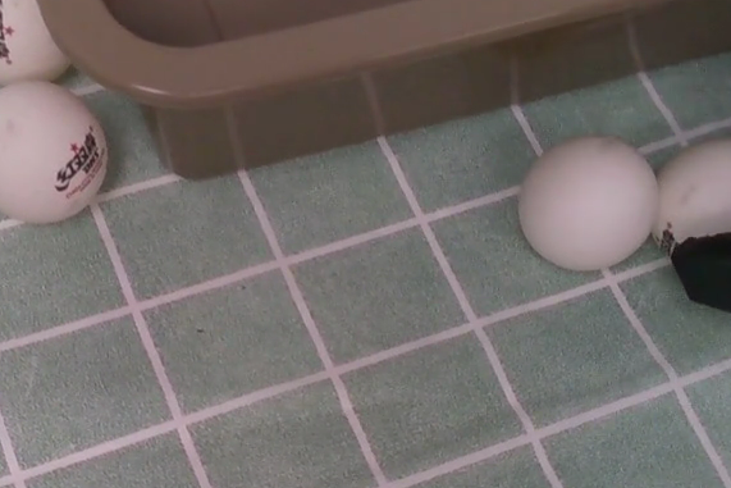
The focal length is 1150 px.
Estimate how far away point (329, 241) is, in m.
0.356
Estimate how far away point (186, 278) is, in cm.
34.7
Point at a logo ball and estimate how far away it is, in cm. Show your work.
Position in the image: (37, 150)
Opposite edges: (37, 81), (37, 223)
Size in pixels = 223 − 81 = 142 px
Actual size ≈ 4.0 cm
Distance from the camera = focal length × actual size ÷ size in pixels = 1150 × 4.0 ÷ 142 = 32.4 cm
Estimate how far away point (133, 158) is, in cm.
36.1
